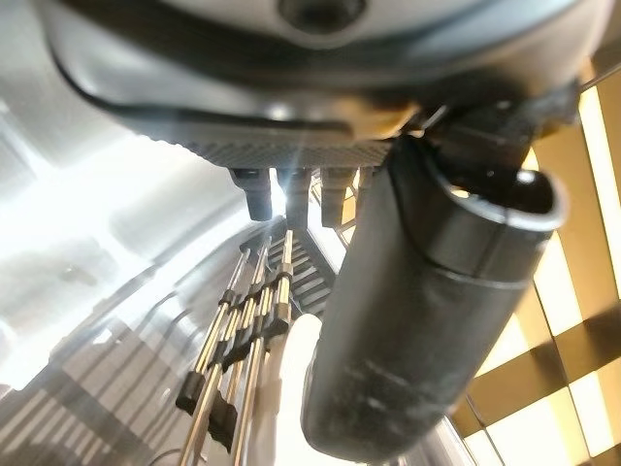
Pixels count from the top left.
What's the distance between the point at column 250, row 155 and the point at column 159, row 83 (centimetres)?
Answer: Roughly 2.8 cm.
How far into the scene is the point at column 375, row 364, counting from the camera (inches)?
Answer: I'd say 2.5 in.
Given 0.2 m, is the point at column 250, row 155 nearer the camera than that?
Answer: yes
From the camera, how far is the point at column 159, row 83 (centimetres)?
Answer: Depth: 4.8 cm.
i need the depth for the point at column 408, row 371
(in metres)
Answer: 0.062 m, roughly.
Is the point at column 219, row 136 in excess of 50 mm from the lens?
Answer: yes
